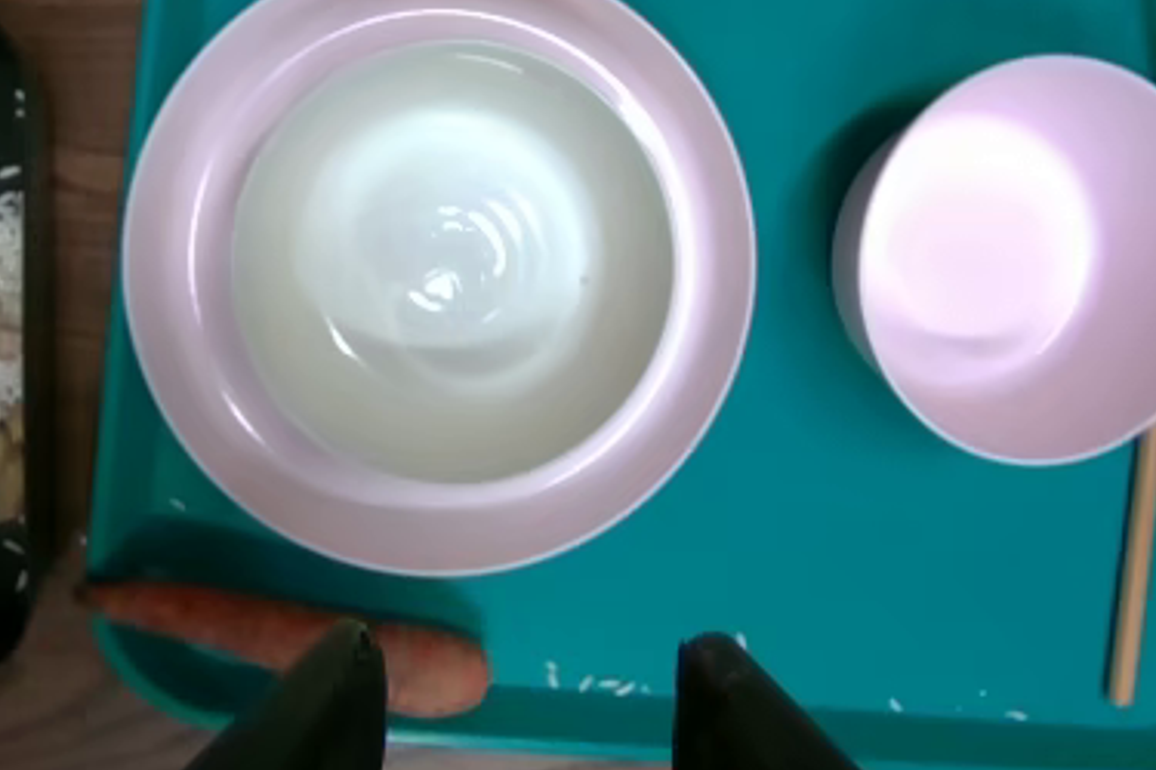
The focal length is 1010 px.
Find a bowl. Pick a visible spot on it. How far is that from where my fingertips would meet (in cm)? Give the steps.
Where the fingertips would meet: pixel (523, 674), depth: about 9.5 cm
Bowl: pixel (439, 272), depth: about 30.8 cm
Ahead = object depth - fingertip depth = 30.8 - 9.5 = 21.3 cm
Right of the fingertips: about -2.8 cm
Down from the fingertips: about -4.8 cm
Distance = sqrt(ahead^2 + right^2 + down^2) = sqrt(21.3^2 + (-2.8)^2 + (-4.8)^2) = 22.0 cm
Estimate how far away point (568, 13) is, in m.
0.294
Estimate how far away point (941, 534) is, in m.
0.346
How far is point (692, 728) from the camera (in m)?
0.088
